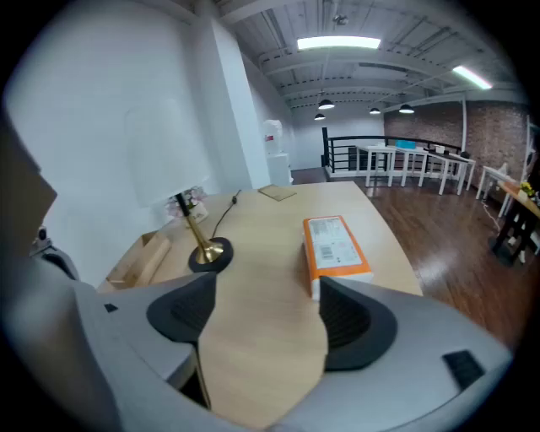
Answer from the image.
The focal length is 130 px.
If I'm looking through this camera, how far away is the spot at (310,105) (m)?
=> 3.868 m.
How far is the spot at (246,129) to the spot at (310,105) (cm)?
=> 479.9 cm.
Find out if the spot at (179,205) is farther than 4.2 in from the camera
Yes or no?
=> Yes.
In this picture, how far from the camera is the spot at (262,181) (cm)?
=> 138.7 cm.
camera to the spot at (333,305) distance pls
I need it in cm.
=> 6.3 cm.
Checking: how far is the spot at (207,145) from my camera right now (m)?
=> 0.916 m.
